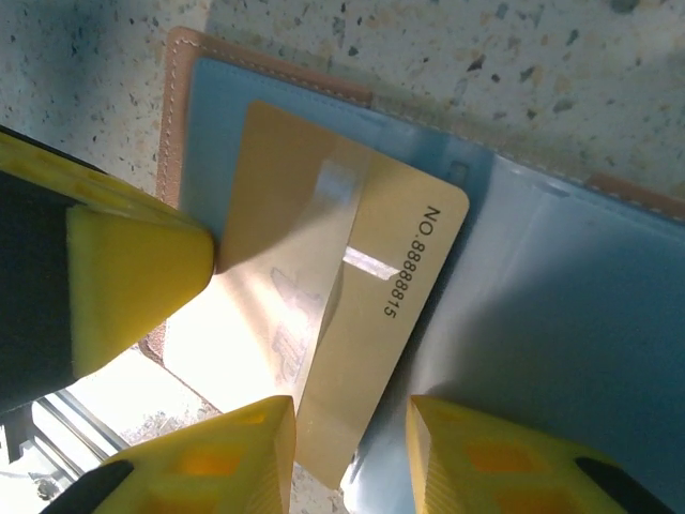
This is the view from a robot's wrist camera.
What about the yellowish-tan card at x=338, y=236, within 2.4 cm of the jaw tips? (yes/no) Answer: no
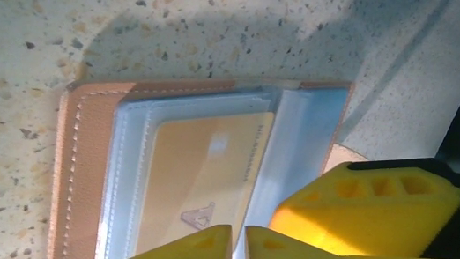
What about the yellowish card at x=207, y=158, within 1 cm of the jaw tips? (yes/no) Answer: no
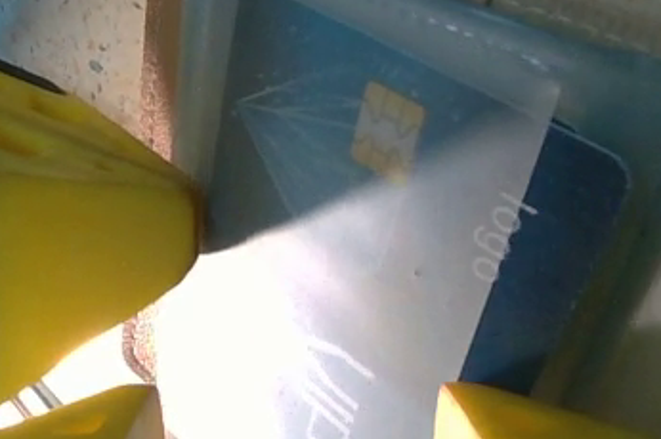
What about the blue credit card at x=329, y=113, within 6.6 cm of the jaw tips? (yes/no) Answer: yes
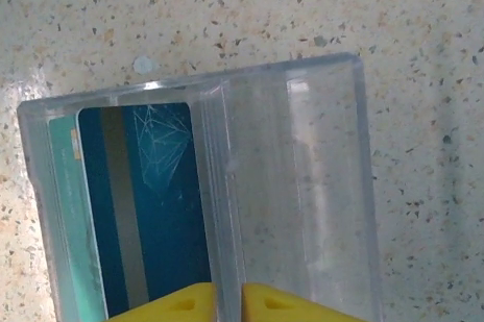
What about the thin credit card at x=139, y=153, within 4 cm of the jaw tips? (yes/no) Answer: no
